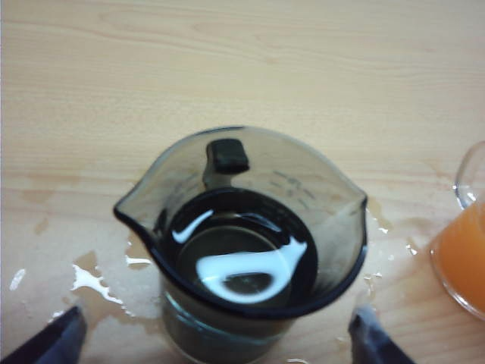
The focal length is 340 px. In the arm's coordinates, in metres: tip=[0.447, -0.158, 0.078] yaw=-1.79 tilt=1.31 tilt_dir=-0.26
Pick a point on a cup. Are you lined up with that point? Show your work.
Cup: at (458, 246)
Going straight down, the gripper lands at: (208, 355)
Offset right in the picture ≈ 0.101 m
Offset up in the picture ≈ 0.047 m
Picture right, in the arm's axes = (cos(yaw), sin(yaw)) = (cos(-1.79), sin(-1.79)) = (-0.217, -0.976)
Picture up, in the arm's axes = (-sin(yaw), cos(yaw)) = (0.976, -0.217)
Move = offset right * picture right + offset up * picture up = 0.101 * (-0.217, -0.976) + 0.047 * (0.976, -0.217) = (0.024, -0.109) m
Goal = tip + move = (0.447, -0.158) + (0.024, -0.109) = (0.471, -0.267) m
Distance to move = sqrt(0.024^2 + (-0.109)^2) = 0.112 m
Lined up (within 0.02 m)? 0.112 >= 0.02, so no
